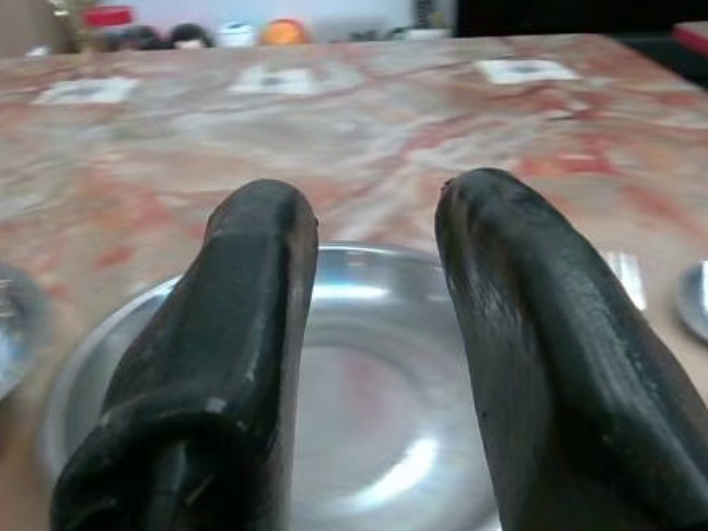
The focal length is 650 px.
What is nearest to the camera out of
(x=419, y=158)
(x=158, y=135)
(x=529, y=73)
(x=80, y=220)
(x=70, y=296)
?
(x=70, y=296)

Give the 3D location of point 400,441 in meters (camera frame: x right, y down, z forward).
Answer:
(0.018, 0.069, 0.252)

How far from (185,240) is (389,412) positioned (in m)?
0.20

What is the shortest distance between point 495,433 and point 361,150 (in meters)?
0.47

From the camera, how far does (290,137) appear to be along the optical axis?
0.57m

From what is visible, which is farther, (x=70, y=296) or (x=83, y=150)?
(x=83, y=150)

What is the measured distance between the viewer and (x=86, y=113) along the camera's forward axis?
66.1 cm

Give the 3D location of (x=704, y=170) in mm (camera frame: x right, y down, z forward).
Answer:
(264, -71, 482)

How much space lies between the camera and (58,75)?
816 mm

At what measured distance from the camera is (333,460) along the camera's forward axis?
24.6cm

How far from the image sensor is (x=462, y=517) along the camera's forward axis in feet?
0.71

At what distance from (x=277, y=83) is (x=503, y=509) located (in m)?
0.70

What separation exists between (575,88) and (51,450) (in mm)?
624

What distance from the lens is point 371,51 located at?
2.845 ft

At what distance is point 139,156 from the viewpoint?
544 mm

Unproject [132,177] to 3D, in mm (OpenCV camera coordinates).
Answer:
(-176, -70, 506)

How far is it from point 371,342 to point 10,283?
162mm

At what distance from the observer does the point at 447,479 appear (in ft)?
0.77

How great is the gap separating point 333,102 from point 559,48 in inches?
14.49

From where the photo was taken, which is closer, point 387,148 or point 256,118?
point 387,148

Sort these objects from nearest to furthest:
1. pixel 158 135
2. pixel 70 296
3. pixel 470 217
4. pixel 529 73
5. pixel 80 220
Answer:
pixel 470 217 < pixel 70 296 < pixel 80 220 < pixel 158 135 < pixel 529 73

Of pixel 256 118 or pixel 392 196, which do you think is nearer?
pixel 392 196

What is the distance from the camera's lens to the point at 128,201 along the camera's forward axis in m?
0.47
